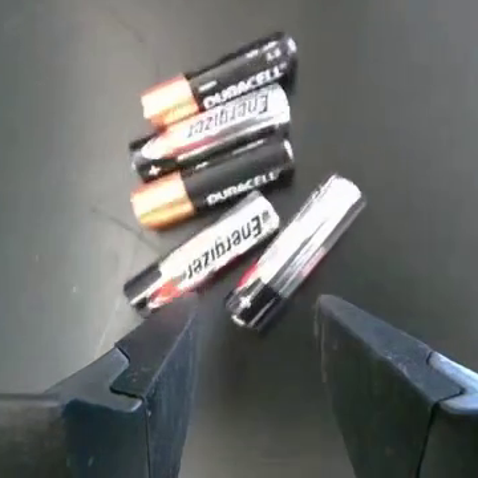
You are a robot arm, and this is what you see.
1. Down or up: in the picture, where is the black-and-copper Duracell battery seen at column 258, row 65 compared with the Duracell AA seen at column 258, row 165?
up
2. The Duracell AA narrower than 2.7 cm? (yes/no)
yes
